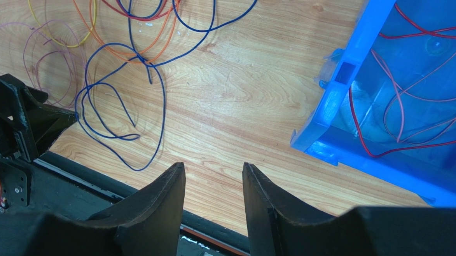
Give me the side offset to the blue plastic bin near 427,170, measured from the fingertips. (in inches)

7.1 inches to the right, approximately.

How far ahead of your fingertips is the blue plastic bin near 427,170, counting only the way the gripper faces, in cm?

3.1 centimeters along the approach axis.

